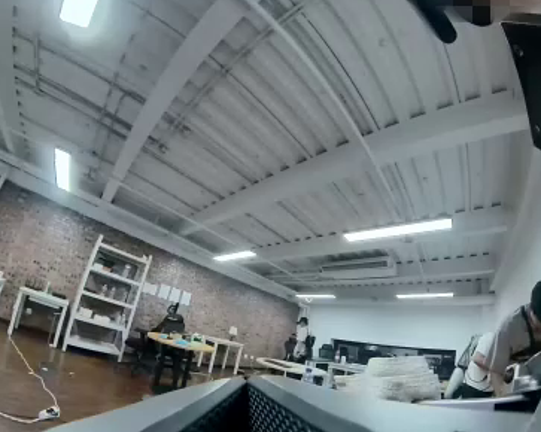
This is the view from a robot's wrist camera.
1. distance camera the spot at (152, 346)
Give it in m.
roughly 2.97 metres
2. What's the distance to the spot at (190, 160) from the camera position (m)?
roughly 2.97 metres
3. Is the spot at (193, 274) in front of the spot at (331, 158), as seen from the camera? Answer yes or no.
no
